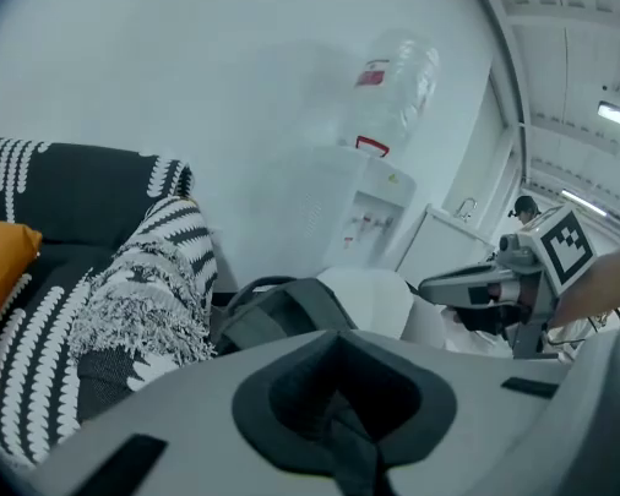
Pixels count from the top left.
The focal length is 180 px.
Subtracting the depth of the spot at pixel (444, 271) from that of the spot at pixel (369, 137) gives -61 centimeters.
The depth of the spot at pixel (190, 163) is 52 centimeters.
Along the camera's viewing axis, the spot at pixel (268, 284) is 35 centimeters out.
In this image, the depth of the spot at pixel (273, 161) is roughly 63 centimeters.
